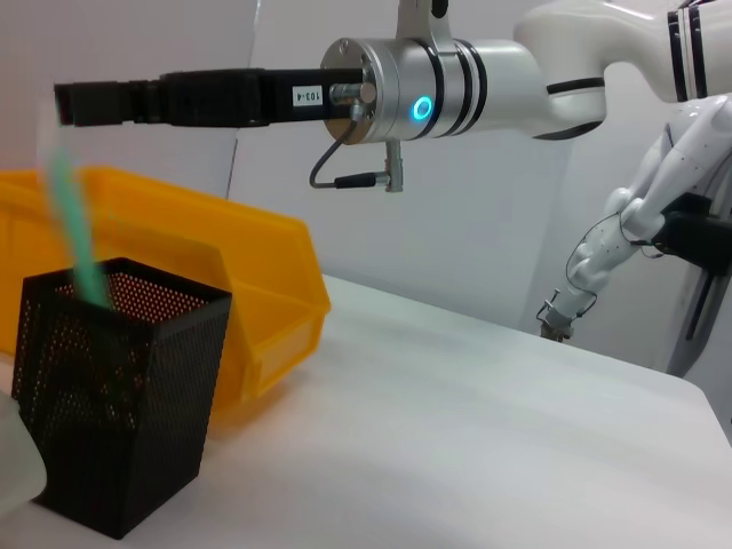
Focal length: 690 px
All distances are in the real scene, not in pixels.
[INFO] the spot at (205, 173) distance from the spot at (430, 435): 47.1 centimeters
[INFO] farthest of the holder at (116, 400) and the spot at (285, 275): the spot at (285, 275)
